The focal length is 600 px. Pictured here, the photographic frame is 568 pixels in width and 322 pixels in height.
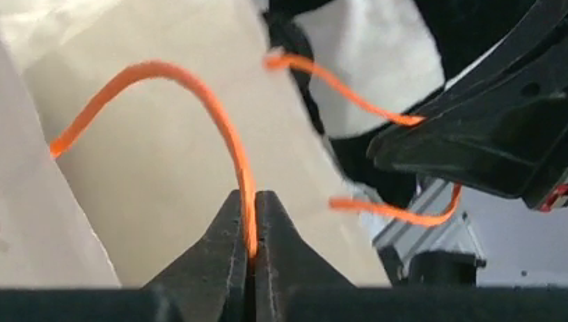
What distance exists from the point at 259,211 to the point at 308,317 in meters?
0.09

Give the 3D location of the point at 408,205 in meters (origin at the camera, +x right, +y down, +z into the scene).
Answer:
(0.158, 0.056, 0.777)

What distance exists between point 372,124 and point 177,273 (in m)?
0.58

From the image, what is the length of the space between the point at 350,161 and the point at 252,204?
592mm

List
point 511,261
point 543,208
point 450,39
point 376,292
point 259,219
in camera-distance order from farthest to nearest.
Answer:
point 511,261
point 450,39
point 543,208
point 259,219
point 376,292

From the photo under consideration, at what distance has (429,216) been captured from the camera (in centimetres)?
81.2

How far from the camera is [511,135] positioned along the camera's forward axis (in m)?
0.29

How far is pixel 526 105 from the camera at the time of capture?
10.90 inches

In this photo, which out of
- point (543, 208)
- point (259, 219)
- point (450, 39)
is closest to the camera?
point (259, 219)

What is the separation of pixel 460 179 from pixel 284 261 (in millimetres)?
227

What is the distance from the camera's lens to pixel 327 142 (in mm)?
713

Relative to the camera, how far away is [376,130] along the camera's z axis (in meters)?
0.68

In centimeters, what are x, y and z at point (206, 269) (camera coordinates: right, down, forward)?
(-1.2, 1.6, 9.2)

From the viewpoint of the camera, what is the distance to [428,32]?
2.027ft

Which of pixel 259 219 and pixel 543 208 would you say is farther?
pixel 543 208

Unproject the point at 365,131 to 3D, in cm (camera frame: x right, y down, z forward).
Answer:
(8.9, -3.3, 66.8)

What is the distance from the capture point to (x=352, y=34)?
0.62 metres

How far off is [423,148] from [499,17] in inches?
16.35

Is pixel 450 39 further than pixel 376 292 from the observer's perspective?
Yes

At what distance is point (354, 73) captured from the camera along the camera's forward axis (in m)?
0.63

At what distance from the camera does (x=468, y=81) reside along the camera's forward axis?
0.29 meters

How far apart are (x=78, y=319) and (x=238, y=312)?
4.2 centimetres

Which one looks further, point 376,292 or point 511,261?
point 511,261
